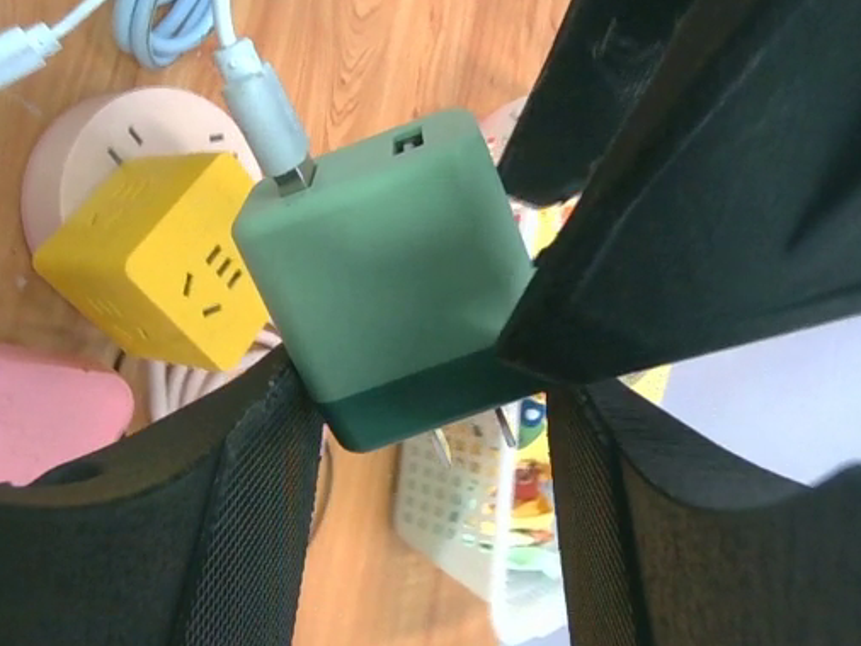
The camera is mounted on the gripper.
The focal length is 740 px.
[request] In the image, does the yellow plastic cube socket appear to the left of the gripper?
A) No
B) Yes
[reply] B
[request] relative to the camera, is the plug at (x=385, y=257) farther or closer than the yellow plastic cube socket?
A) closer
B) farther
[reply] A
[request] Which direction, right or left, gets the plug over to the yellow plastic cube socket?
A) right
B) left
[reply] B
